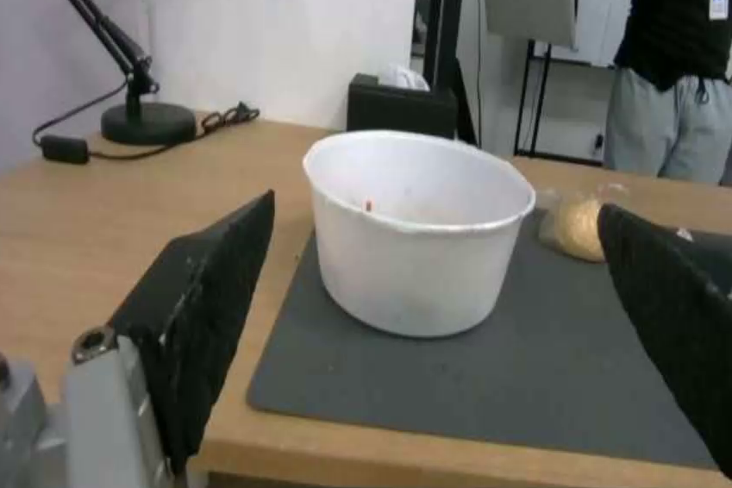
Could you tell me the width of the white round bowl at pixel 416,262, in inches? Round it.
7 inches, roughly.
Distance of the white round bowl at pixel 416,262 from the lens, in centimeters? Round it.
It's 34 centimeters away.
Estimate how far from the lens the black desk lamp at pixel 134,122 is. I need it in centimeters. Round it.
It's about 69 centimeters away.
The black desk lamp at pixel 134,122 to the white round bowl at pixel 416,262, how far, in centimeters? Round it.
Around 59 centimeters, point to point.
